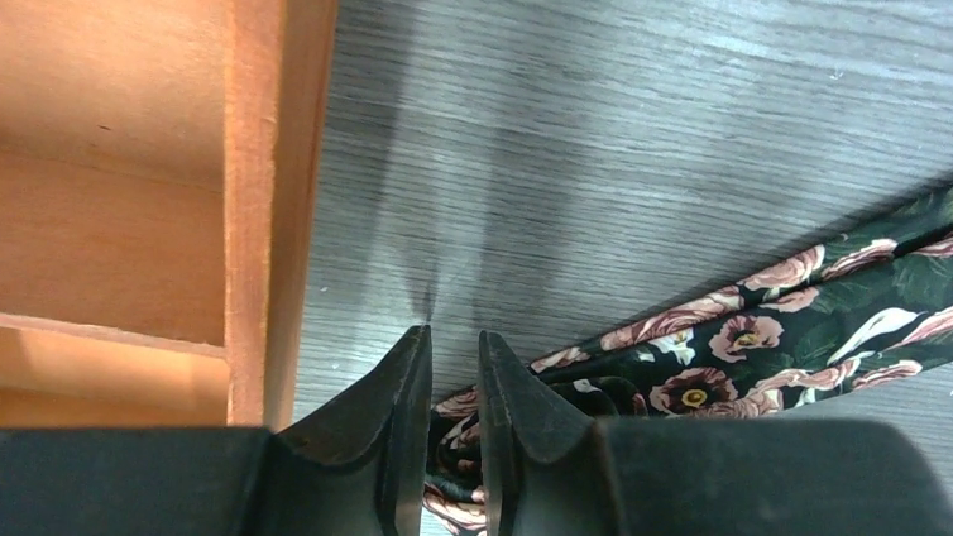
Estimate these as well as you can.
1. Gripper needs to go left or right to reach the fabric at (872, 309)?
Right
